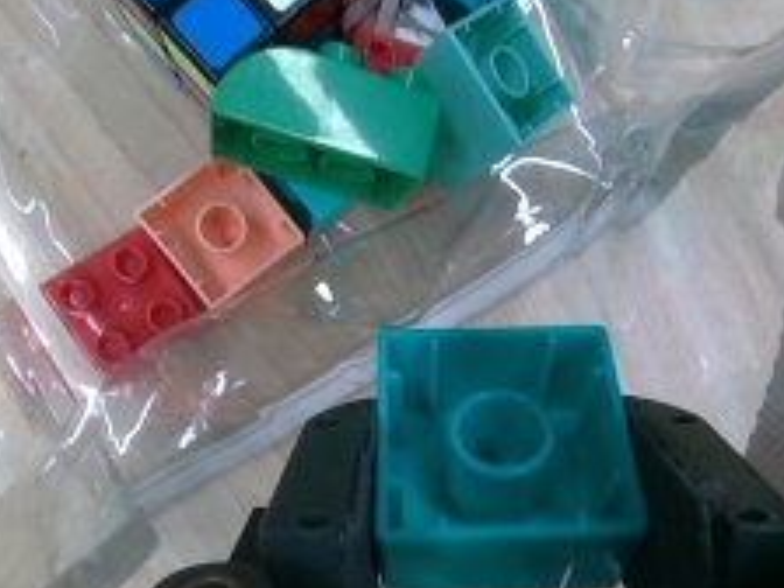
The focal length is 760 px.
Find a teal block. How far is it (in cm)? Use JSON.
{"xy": [484, 68], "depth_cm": 17.1}
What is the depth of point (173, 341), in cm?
22.2
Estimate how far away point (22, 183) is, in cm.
21.2
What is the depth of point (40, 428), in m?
0.221
